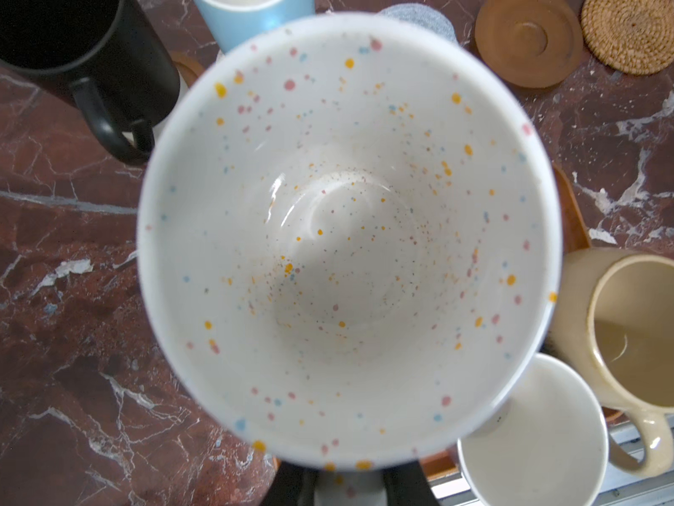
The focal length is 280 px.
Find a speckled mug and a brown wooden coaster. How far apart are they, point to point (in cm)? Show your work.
Speckled mug: at (349, 227), depth ≈ 13.0 cm
Brown wooden coaster: at (528, 37), depth ≈ 28.9 cm
Gap in the image plane ≈ 26.5 cm
Depth gap = 28.9 − 13.0 = 15.9 cm
Straight-line distance = √(gap in the image plane² + depth gap²) = √(26.5² + 15.9²) = 30.9 cm
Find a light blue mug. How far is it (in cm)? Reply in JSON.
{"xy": [236, 20], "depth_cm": 17.5}
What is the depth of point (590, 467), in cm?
16.2
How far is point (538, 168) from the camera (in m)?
0.06
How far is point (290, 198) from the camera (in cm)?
11.6
